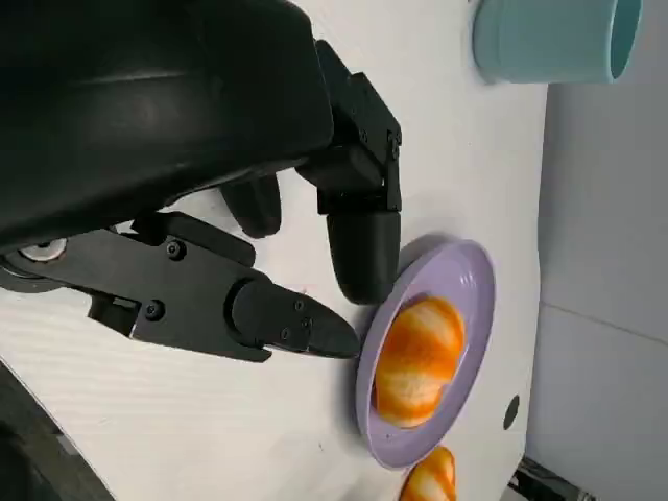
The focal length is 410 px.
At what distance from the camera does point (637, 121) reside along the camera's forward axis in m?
0.41

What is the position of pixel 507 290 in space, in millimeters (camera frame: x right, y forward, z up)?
(199, 485, -46)

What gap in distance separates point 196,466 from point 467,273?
265mm

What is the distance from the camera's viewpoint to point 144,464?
7.69 inches

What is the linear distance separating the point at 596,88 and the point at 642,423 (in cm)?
43.5

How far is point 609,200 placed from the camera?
1.505ft

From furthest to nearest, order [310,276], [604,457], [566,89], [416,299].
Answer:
[604,457] → [566,89] → [416,299] → [310,276]

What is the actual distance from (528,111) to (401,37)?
0.23 m

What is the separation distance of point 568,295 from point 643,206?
0.495 feet

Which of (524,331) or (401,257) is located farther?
(524,331)

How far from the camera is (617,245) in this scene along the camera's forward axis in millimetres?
471

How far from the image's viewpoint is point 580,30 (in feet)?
0.81

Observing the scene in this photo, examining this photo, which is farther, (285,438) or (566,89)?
(566,89)

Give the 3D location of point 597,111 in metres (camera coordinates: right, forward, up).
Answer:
(0.276, 0.435, 0.152)

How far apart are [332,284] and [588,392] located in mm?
509

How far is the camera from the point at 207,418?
21.5 centimetres

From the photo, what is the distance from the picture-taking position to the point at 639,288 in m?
0.47

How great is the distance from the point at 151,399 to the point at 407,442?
246mm

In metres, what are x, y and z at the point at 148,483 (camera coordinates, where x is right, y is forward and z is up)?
(-0.094, 0.199, -0.114)

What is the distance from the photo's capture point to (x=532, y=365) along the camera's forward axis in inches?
24.83

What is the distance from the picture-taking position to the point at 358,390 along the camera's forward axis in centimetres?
28.5

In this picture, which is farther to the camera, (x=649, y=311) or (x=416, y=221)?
(x=649, y=311)

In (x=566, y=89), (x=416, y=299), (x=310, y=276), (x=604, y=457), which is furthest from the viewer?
(x=604, y=457)
